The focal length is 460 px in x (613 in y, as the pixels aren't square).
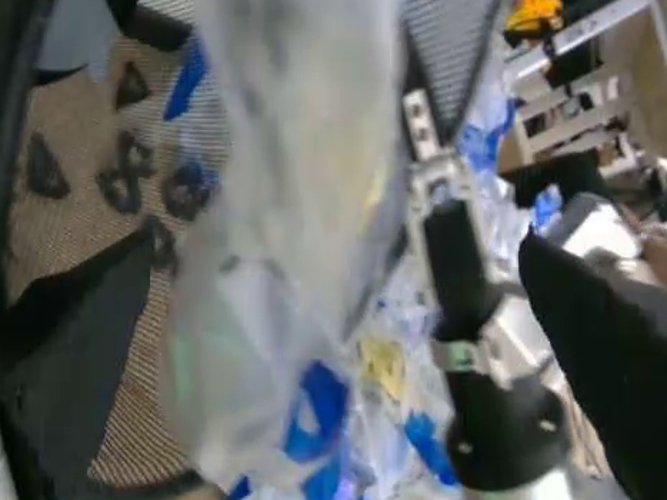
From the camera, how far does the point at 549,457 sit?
0.248 metres

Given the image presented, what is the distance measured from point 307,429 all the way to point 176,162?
19.68 inches

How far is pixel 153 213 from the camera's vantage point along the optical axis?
59.6 cm

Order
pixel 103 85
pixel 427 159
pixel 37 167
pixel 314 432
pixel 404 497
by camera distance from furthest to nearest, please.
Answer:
pixel 404 497 > pixel 103 85 > pixel 37 167 > pixel 427 159 > pixel 314 432

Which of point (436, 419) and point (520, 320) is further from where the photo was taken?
point (436, 419)

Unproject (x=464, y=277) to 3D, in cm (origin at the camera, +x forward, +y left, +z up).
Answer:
(24.2, -6.6, -1.1)

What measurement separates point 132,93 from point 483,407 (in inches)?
21.33

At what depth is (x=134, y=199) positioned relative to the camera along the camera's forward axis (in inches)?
22.72

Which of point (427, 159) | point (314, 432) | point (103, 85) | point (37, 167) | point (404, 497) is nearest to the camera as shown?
point (314, 432)

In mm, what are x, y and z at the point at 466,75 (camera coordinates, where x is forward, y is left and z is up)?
(245, -68, 68)

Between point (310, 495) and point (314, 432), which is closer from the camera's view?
point (314, 432)

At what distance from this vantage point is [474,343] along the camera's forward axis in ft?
0.814

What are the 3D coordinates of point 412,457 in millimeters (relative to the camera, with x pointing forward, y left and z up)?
(727, -120, -240)

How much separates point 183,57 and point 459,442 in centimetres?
58.5

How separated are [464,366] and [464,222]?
58mm

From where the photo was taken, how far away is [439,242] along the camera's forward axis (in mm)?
243

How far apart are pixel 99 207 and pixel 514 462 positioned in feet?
1.587

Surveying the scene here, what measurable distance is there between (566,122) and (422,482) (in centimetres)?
225.2

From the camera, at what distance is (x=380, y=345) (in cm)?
76.6

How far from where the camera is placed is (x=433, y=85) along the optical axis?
0.826 ft

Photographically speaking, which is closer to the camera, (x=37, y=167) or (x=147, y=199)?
(x=37, y=167)

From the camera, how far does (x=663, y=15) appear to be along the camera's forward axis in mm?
1312

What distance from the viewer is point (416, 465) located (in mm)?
731
